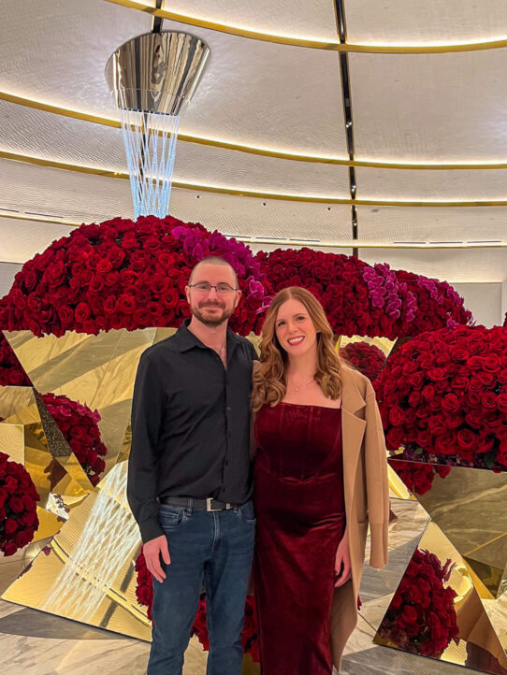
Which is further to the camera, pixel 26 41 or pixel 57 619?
pixel 26 41

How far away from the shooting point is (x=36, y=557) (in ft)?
11.4

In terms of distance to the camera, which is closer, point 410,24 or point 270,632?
point 270,632

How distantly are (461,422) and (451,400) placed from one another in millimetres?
98

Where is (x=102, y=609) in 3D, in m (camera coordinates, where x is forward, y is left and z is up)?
(2.95, 0.68, -1.22)

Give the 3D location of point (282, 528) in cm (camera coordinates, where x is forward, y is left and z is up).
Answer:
(189, -8, -55)

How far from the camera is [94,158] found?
10.2 m

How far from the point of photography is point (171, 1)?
279 inches

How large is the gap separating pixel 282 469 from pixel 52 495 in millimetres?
2906

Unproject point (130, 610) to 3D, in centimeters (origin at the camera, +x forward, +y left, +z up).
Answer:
(290, 54, -121)

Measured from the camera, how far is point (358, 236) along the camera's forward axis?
42.8 feet

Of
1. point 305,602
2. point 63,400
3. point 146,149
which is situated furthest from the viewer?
point 146,149

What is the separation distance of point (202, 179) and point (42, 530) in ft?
26.7

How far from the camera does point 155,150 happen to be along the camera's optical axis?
6052 mm

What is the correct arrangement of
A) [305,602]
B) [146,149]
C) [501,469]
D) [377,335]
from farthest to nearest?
1. [146,149]
2. [377,335]
3. [501,469]
4. [305,602]

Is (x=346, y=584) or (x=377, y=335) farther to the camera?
(x=377, y=335)

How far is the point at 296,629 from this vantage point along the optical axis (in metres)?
1.87

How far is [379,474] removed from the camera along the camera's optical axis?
6.18 feet

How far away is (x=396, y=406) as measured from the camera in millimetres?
2637

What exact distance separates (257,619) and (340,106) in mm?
8252

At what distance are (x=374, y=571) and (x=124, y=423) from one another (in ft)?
5.94

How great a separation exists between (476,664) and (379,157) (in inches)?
366

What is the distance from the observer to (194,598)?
6.03ft
